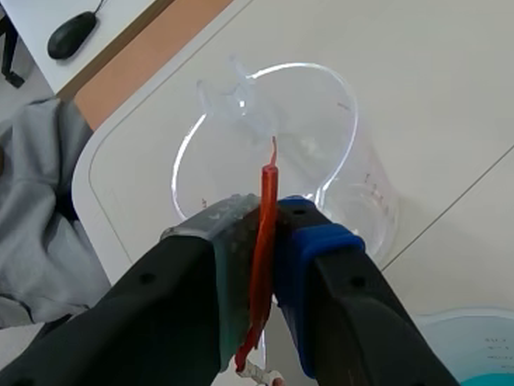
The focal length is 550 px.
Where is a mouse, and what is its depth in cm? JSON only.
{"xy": [72, 32], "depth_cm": 93.8}
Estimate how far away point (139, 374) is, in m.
0.08
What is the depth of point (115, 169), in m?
0.41
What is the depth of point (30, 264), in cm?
98.3
